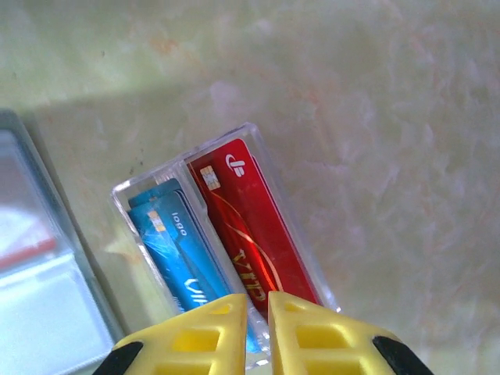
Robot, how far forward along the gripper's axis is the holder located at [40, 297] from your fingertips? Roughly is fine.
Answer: ~6 cm
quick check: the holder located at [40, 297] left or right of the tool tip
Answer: left
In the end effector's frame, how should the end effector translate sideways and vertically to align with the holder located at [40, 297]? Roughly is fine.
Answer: left 12 cm, down 5 cm
